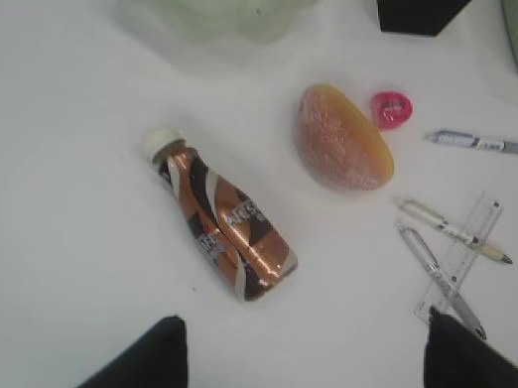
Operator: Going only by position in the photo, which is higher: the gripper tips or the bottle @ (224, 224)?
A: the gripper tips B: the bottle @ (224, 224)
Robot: B
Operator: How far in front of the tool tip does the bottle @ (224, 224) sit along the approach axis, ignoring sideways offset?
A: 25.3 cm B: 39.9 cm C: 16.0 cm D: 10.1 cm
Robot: A
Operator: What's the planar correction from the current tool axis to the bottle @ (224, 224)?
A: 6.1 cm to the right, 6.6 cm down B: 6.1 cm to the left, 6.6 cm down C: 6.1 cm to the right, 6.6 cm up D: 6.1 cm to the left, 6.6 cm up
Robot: B
